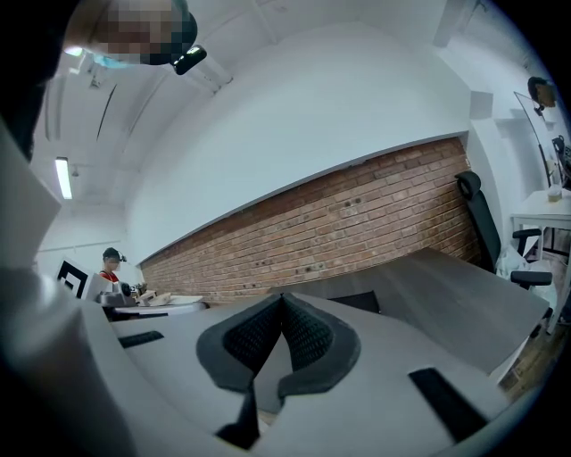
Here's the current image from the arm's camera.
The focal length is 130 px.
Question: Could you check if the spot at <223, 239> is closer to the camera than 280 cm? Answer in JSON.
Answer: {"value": true}

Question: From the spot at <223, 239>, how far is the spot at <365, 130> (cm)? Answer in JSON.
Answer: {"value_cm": 136.8}

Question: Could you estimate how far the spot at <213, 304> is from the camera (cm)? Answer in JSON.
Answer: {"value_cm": 131.0}

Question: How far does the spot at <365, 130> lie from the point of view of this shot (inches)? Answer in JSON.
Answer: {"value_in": 24.9}

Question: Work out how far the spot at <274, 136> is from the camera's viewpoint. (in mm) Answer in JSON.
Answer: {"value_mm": 820}

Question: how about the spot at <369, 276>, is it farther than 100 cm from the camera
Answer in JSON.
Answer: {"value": false}

